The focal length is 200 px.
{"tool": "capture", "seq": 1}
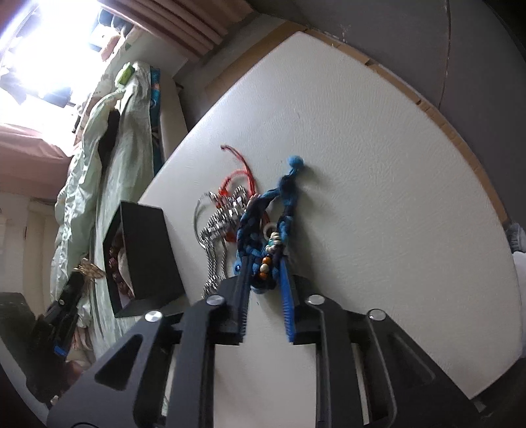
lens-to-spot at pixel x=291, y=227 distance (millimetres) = 138
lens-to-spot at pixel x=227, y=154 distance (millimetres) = 187
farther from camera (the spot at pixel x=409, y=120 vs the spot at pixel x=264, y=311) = spot at pixel x=264, y=311
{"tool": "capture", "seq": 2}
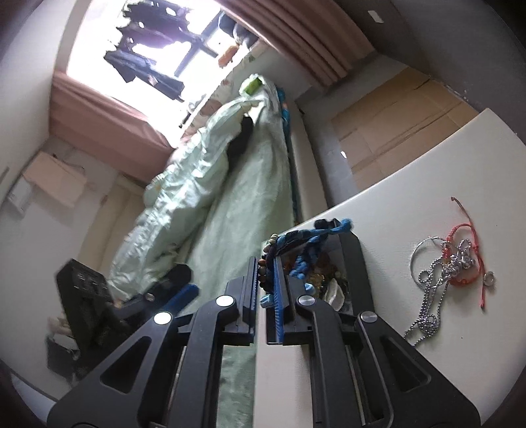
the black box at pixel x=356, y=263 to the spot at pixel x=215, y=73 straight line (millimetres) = 2439
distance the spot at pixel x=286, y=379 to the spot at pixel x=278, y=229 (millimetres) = 313
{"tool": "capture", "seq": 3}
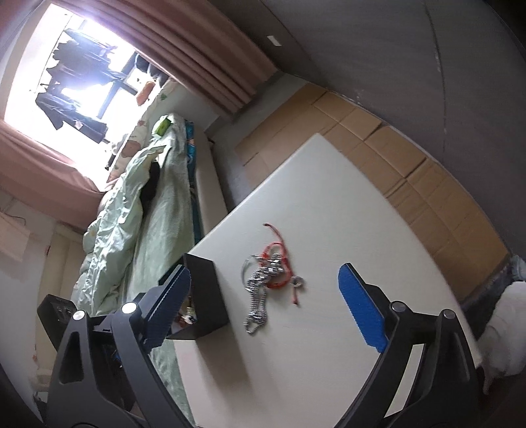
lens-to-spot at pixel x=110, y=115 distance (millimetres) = 1857
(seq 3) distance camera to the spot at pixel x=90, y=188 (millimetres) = 1407
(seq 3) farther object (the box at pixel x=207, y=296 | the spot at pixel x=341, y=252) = box at pixel x=207, y=296
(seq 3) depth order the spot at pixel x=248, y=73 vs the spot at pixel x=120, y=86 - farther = spot at pixel x=120, y=86
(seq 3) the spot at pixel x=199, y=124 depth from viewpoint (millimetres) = 1584
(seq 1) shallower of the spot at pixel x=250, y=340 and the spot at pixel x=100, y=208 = spot at pixel x=250, y=340
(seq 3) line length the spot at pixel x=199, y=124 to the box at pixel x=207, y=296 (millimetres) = 1643
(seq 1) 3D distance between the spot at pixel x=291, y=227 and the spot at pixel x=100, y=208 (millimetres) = 666
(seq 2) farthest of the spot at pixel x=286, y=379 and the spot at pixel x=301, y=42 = spot at pixel x=301, y=42
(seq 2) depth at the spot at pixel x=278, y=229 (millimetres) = 455
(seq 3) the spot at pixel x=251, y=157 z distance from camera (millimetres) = 1192
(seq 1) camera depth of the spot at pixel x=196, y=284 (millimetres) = 186
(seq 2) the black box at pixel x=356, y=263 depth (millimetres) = 191
